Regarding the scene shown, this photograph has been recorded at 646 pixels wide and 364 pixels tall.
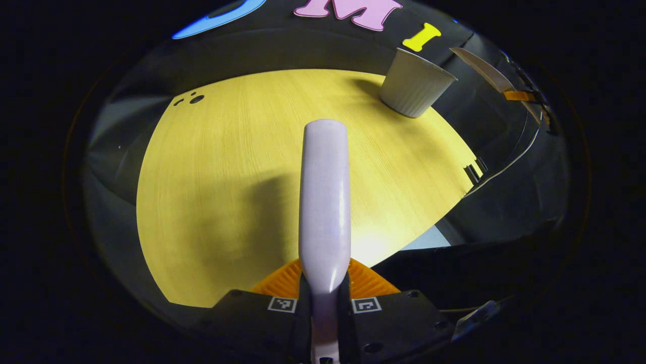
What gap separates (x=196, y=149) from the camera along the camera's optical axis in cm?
25.1

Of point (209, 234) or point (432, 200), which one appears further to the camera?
point (432, 200)

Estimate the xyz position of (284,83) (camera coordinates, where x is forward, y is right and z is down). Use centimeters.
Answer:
(38.6, -11.4, -34.8)

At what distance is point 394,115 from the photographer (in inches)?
15.84

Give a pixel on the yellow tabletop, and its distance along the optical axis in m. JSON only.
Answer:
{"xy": [227, 167], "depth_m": 0.249}

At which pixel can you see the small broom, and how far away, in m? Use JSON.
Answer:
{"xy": [324, 197], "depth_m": 0.114}

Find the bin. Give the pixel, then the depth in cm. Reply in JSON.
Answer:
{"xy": [415, 83], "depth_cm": 29.6}

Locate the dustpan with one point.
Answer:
(482, 71)

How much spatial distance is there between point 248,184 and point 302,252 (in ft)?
0.608

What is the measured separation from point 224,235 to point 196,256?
7.4cm

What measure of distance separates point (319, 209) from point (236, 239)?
0.574ft

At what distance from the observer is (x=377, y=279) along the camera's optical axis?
0.305 ft

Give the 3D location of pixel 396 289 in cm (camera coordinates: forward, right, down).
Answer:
(7.6, 4.9, 7.8)

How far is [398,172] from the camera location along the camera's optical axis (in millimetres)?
312

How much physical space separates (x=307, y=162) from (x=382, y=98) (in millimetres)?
459

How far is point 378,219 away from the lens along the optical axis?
25.9cm

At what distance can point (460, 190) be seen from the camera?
1.085ft

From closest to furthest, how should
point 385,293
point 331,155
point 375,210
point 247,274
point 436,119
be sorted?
point 385,293, point 331,155, point 247,274, point 375,210, point 436,119

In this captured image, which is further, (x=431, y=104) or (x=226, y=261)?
(x=431, y=104)

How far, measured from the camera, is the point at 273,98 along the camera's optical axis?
343 millimetres

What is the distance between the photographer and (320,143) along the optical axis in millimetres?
129
